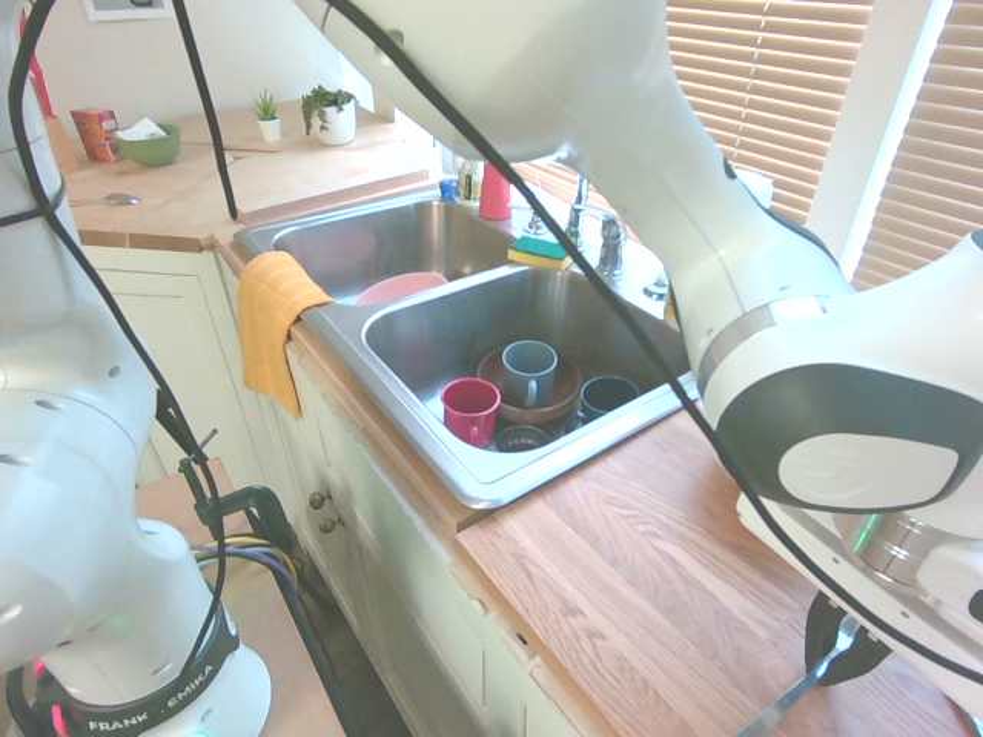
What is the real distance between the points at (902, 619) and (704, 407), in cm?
19.4
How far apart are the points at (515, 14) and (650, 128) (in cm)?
13.6
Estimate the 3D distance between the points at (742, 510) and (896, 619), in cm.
11.2
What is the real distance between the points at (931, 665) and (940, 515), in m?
0.12
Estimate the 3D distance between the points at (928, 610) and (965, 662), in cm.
2.9
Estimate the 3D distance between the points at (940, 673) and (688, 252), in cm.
27.9
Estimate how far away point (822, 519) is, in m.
0.39
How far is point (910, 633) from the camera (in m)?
0.35
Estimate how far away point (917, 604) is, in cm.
34.8
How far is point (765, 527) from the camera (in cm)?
43.3
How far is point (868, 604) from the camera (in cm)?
37.5
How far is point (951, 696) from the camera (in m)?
0.34
